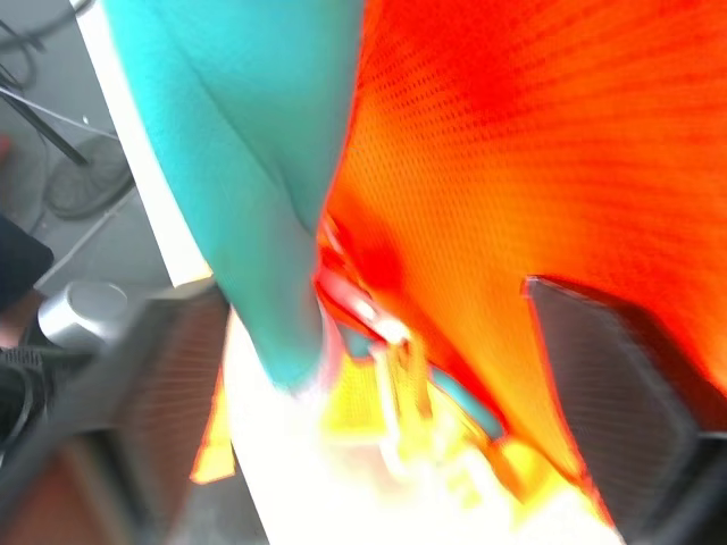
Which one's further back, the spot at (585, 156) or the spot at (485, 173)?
The spot at (485, 173)
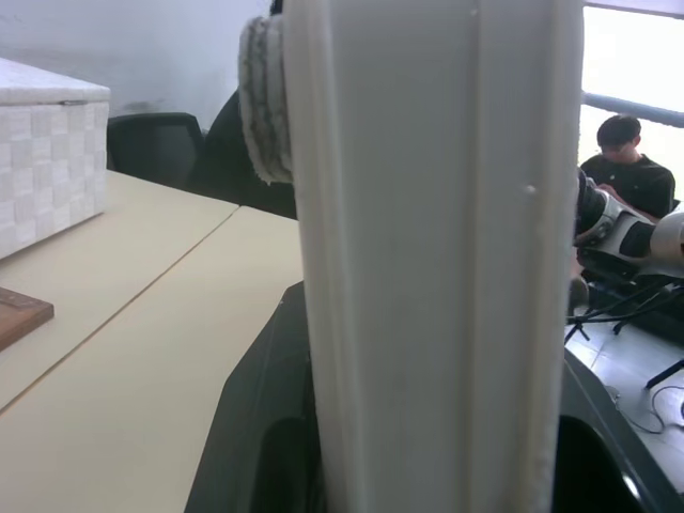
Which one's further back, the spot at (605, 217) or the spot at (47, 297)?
The spot at (47, 297)
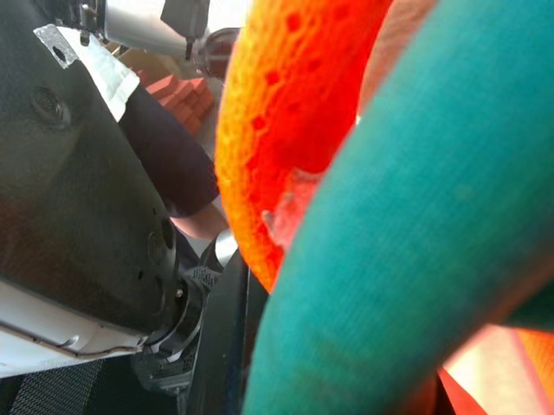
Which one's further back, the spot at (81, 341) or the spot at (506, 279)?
The spot at (81, 341)
